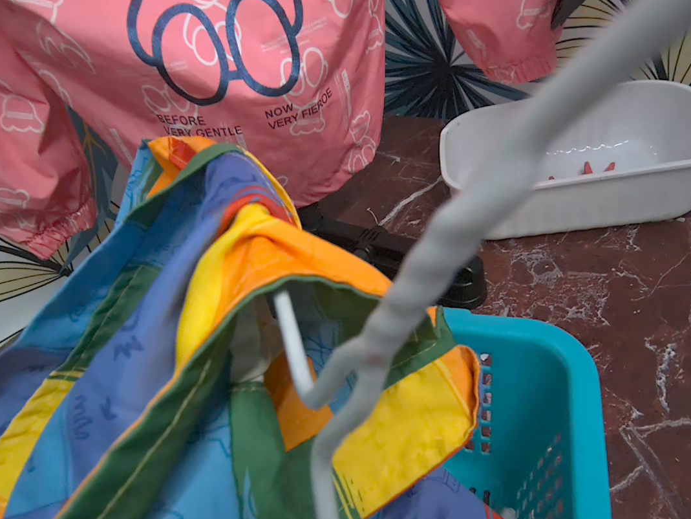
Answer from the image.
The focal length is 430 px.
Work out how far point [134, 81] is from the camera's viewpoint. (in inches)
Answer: 12.6 in
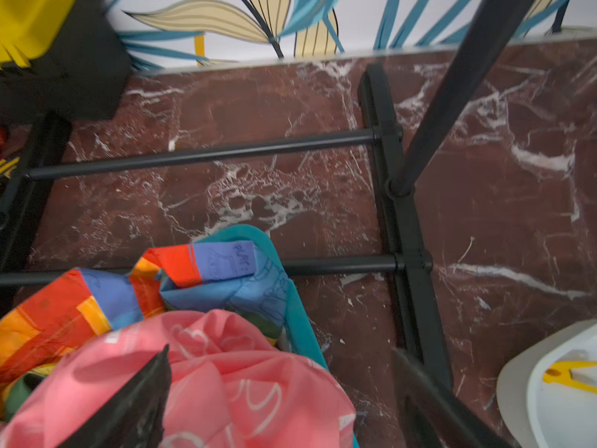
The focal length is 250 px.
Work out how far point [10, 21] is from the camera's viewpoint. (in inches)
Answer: 10.9 in
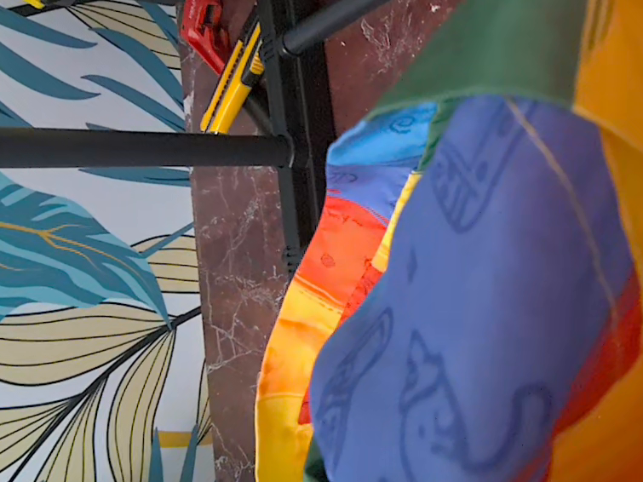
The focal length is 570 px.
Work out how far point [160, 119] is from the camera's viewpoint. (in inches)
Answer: 29.7 in
